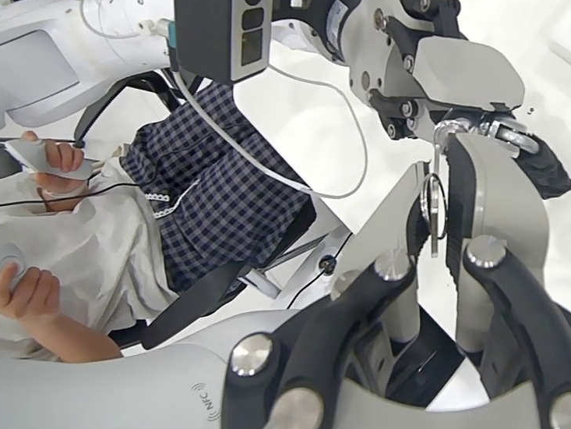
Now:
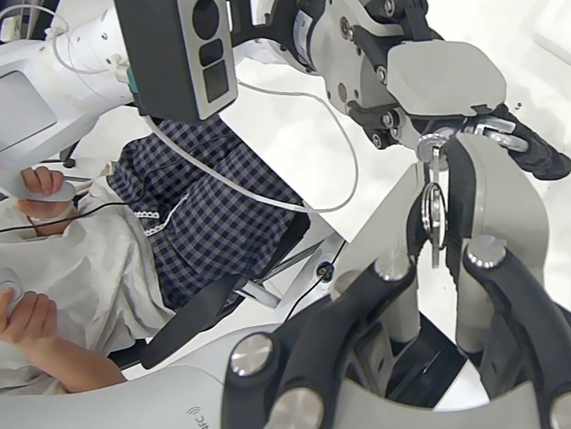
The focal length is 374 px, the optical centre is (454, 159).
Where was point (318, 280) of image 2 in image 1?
[320, 273]
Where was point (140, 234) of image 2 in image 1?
[149, 216]
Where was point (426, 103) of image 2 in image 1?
[449, 92]
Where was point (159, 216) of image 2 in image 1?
[169, 199]
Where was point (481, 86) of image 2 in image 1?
[502, 84]
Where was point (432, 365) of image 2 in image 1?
[427, 365]
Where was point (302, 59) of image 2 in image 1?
[331, 46]
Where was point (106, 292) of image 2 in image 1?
[112, 271]
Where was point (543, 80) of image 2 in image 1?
[556, 87]
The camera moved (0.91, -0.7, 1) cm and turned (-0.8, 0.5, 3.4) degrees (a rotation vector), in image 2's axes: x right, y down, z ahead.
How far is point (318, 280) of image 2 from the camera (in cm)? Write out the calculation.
In image 1: (320, 273)
Lens distortion: small
Without the rotation = (320, 273) rotated by (0.8, -0.5, -3.4) degrees = (324, 275)
Parallax in x = 324 - 318 = 6 px, too small to triangulate
Estimated depth ~ 82.3 cm
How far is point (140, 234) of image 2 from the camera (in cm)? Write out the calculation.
In image 1: (149, 216)
Lens distortion: too large to triangulate
Estimated depth ~ 68.4 cm
